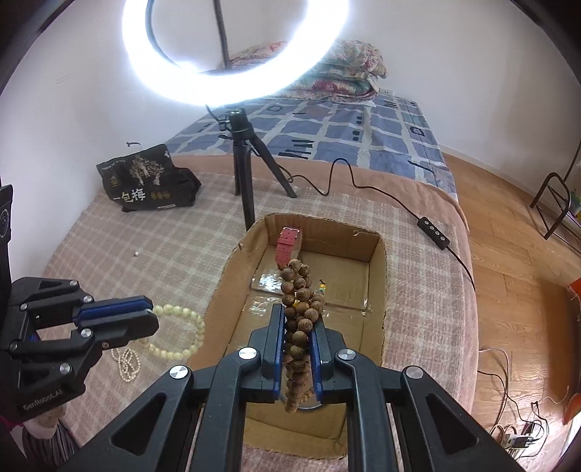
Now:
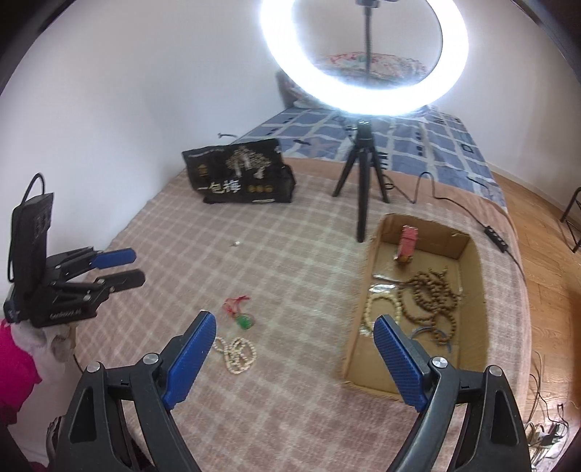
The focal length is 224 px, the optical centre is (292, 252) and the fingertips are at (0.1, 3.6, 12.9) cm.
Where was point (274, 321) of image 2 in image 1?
[155, 334]
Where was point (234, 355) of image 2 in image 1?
[124, 364]
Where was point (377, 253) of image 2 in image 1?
[260, 259]
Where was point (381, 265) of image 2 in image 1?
[263, 273]
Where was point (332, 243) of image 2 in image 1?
[218, 249]
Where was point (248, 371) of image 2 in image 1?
[135, 380]
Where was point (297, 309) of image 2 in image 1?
[174, 322]
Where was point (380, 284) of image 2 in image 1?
[257, 296]
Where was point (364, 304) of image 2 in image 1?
[235, 318]
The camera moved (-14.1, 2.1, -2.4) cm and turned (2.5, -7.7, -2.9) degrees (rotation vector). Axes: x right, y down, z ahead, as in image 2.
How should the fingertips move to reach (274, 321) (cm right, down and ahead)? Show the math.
Match in image 1: (155, 334)
Lens distortion: too large to triangulate
Estimated depth: about 30.4 cm
Right of the camera: about -2.5 cm
Down from the camera: about 9.8 cm
Offset = (right, down, depth) - fingertips = (-2.5, 9.8, 30.4) - (0.1, 3.6, 12.9) = (-2.6, 6.2, 17.5) cm
Between the fingers? no
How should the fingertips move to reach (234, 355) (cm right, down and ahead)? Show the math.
Match in image 1: (124, 364)
Lens distortion: too large to triangulate
Estimated depth: about 27.6 cm
Right of the camera: about -7.9 cm
Down from the camera: about 14.0 cm
Offset = (right, down, depth) - fingertips = (-7.9, 14.0, 27.6) - (0.1, 3.6, 12.9) = (-8.0, 10.4, 14.7) cm
Between the fingers? no
